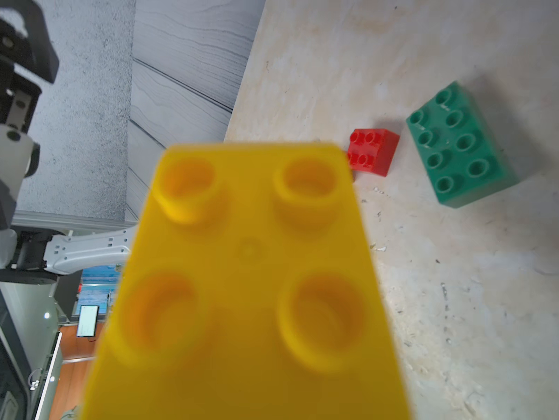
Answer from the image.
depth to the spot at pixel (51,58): 16.3 cm.
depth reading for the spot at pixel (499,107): 15.3 cm.
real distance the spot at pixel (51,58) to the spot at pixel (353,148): 24.5 cm.
